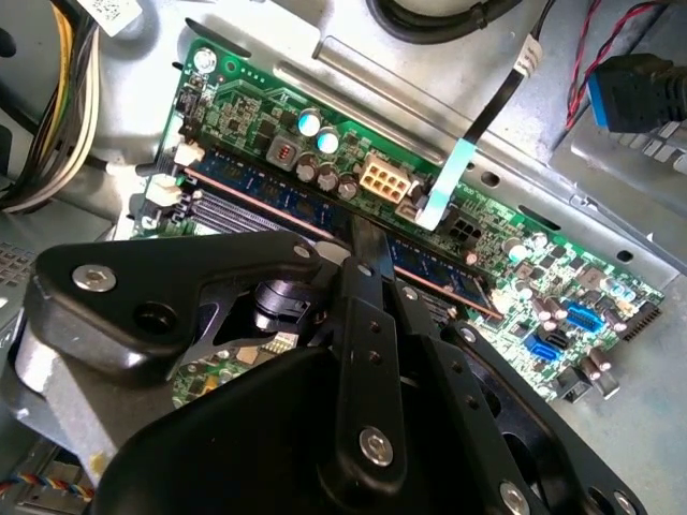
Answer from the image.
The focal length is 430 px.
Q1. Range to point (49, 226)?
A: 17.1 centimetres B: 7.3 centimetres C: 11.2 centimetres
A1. A

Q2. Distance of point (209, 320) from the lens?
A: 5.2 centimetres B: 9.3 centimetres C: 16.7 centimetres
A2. B

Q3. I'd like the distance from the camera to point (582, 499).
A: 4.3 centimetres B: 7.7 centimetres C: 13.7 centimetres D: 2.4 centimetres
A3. B

